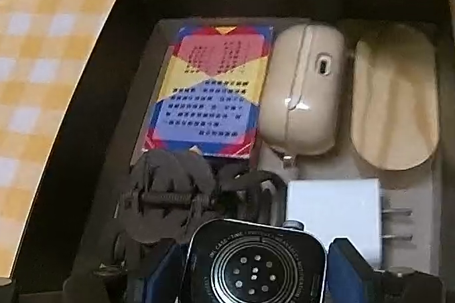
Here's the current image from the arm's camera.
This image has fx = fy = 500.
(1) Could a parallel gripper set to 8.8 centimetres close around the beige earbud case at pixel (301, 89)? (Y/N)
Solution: Y.
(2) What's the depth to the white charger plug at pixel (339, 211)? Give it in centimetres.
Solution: It's about 21.6 centimetres away.
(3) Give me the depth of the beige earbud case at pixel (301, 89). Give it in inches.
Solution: It's roughly 9.3 inches from the lens.
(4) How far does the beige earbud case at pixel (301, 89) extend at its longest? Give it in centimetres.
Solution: It measures roughly 6.9 centimetres.
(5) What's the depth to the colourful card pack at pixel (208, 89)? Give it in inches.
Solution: Roughly 10.7 inches.
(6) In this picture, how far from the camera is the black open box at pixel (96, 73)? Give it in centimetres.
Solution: Roughly 24.5 centimetres from the viewpoint.
